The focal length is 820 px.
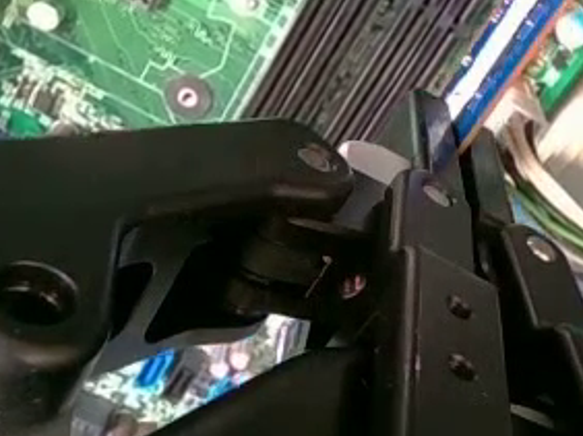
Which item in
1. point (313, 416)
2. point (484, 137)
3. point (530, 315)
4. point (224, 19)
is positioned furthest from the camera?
point (224, 19)

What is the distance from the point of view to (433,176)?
124mm

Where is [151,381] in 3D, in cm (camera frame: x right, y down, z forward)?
(-4.1, 4.8, 25.5)

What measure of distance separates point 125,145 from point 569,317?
61 mm

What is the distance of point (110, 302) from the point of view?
76 millimetres

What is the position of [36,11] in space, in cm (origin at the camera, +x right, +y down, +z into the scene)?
(-6.0, -4.9, 20.0)

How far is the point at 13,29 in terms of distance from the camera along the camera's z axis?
208mm

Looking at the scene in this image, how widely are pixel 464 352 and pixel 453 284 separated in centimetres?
1.3

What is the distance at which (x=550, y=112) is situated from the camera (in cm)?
21.0

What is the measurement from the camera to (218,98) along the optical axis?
21.0 cm

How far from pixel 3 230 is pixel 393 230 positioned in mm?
49

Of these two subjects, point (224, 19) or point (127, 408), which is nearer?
point (224, 19)

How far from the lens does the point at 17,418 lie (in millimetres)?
72

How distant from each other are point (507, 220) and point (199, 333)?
5.2cm

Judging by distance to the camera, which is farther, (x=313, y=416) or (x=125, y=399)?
(x=125, y=399)

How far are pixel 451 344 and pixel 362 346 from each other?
0.039 feet

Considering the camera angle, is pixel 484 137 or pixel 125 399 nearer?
pixel 484 137

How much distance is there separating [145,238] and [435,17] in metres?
0.12

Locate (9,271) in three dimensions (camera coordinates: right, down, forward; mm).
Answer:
(-24, 4, 74)

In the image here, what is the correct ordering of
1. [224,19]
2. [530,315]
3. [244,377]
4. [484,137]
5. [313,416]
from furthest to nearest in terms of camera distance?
[244,377]
[224,19]
[484,137]
[530,315]
[313,416]

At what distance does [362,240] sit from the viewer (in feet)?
0.36

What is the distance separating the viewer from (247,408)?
7.7cm

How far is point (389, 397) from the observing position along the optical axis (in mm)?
76
